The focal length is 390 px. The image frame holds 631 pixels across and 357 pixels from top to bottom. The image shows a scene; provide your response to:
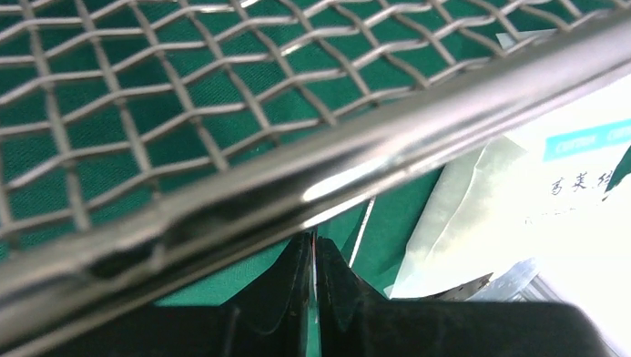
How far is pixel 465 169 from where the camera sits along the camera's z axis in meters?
0.170

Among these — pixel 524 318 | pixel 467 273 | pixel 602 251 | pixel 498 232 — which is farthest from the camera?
pixel 602 251

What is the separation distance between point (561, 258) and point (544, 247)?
480 mm

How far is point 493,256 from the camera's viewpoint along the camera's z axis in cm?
19.7

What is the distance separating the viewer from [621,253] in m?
0.497

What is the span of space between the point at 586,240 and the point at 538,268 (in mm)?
74

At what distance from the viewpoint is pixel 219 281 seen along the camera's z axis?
0.505 ft

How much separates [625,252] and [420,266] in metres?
0.438

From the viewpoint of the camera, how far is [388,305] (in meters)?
0.033

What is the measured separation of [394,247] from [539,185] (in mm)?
91

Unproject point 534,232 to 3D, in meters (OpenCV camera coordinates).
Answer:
(0.100, 0.025, 0.177)

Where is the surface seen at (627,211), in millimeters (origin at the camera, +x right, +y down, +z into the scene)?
(377, 40, 467)

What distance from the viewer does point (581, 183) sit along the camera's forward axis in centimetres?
16.2

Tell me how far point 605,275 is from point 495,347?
64.4cm

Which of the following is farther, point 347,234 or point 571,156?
point 347,234

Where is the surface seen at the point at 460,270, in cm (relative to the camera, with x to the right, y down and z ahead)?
(7.8, 5.0, 20.9)

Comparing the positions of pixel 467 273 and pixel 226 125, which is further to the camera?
pixel 467 273

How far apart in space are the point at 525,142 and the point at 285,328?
11.6cm

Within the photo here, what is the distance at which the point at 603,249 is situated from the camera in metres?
0.518

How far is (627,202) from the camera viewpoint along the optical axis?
46.3 centimetres

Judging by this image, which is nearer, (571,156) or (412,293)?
(571,156)

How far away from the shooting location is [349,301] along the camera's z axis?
3.18 inches

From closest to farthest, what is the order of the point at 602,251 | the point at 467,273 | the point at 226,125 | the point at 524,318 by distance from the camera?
the point at 524,318
the point at 226,125
the point at 467,273
the point at 602,251
